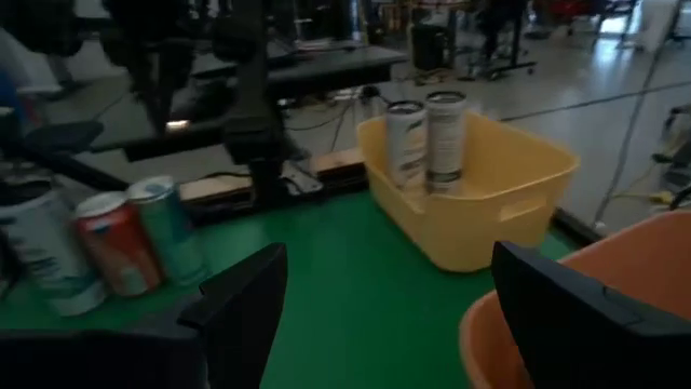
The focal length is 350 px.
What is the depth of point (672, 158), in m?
2.060
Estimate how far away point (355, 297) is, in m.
0.400
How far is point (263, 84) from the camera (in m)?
0.527
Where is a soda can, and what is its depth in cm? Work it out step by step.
Position in the image: (434, 137)
Edges: (446, 91), (446, 185)
Apparent size = 185 − 91 = 94 px
True size ≈ 13.7 cm
Depth = focal length × true size ÷ apparent size = 350 × 13.7 ÷ 94 = 51.0 cm
